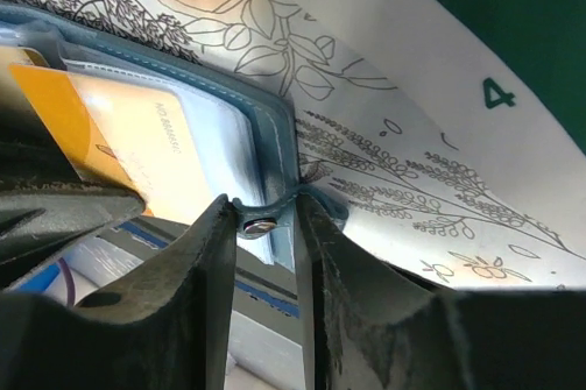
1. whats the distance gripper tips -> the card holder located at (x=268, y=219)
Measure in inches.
0.3 inches
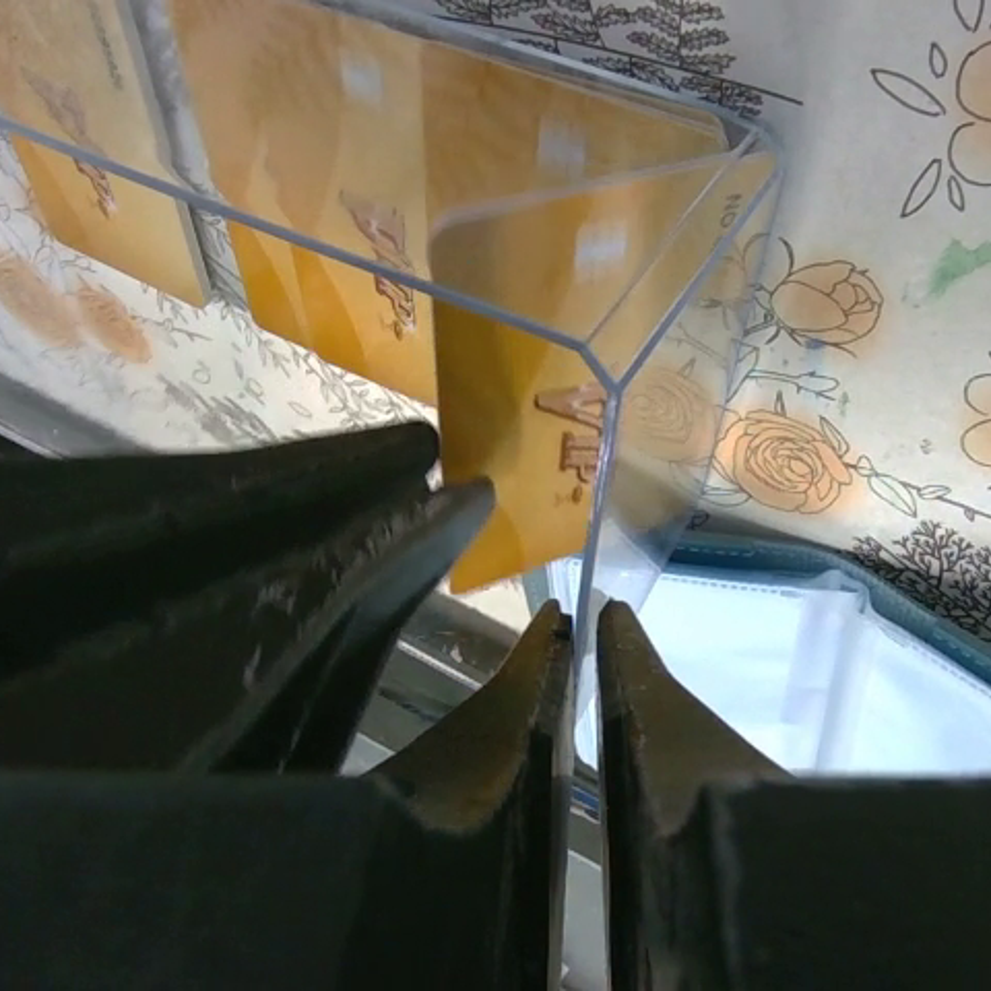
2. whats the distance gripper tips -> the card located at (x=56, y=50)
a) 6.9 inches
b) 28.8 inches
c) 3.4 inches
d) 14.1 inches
a)
